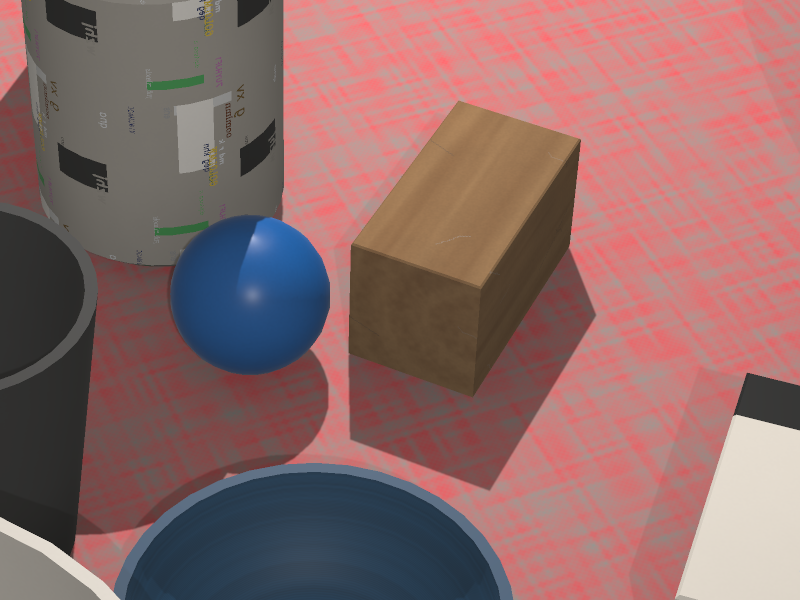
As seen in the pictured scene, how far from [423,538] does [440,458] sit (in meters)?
0.051

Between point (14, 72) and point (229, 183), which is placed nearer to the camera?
point (229, 183)

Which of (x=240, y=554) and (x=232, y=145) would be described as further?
(x=232, y=145)

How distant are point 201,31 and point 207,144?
0.125 feet

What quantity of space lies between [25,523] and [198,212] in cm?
12.5

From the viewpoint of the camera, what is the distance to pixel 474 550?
22.04 inches

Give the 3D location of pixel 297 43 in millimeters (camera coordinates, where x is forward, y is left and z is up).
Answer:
(749, 33, 81)

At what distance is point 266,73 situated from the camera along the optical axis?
640 mm

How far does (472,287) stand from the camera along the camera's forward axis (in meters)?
0.609

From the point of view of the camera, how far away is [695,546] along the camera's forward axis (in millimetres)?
543

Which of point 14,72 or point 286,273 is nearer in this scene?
point 286,273

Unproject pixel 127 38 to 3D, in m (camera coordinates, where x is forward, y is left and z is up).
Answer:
(0.608, 0.070, 0.067)

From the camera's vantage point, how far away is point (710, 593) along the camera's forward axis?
533 mm

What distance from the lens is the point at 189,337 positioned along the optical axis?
622mm

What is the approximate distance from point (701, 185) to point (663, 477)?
0.120 metres

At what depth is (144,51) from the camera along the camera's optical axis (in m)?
0.611

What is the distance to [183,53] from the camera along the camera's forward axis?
613 millimetres
